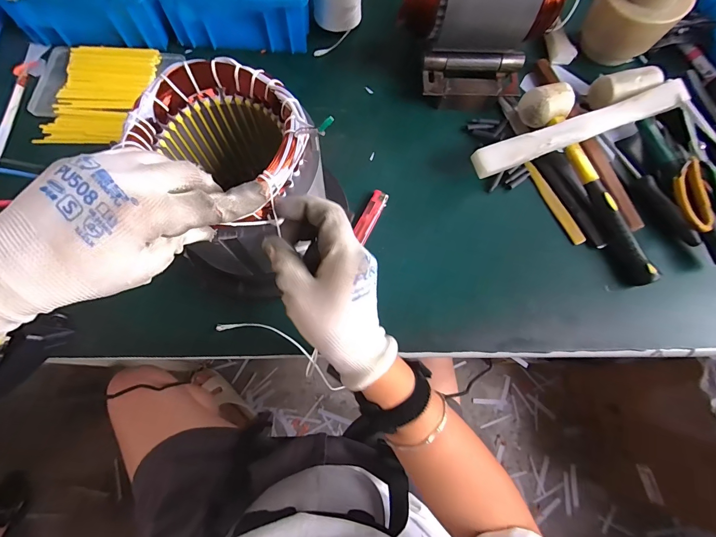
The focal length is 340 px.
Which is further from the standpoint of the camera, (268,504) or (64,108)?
(64,108)

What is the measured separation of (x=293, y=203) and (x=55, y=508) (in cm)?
136.5

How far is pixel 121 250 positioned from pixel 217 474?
1.444 feet

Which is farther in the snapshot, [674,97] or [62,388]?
[62,388]

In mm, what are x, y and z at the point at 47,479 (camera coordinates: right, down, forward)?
(-917, 624, 1008)

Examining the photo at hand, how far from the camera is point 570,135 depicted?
431 mm

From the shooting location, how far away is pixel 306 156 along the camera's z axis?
29.2 cm

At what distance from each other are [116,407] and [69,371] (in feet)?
2.17

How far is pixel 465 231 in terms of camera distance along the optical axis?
434 millimetres

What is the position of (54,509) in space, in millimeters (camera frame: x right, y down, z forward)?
(-893, 709, 1003)

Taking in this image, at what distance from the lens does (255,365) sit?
109.8cm

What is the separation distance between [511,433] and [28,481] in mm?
1447

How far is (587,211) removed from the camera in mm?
435

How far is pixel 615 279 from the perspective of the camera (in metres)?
0.42

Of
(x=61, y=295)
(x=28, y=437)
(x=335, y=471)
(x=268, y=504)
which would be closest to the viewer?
(x=61, y=295)

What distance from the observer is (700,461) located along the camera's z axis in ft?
2.47

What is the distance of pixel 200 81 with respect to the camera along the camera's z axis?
0.941ft

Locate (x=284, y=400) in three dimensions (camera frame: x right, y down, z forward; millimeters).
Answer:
(-231, 416, 1078)

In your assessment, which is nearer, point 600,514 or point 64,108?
point 64,108

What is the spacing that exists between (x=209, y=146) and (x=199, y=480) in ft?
1.53

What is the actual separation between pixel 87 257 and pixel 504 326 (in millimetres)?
389

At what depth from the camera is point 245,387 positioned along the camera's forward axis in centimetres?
108.4

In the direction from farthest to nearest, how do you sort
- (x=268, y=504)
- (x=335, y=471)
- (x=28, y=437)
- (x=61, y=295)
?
(x=28, y=437) > (x=335, y=471) > (x=268, y=504) > (x=61, y=295)
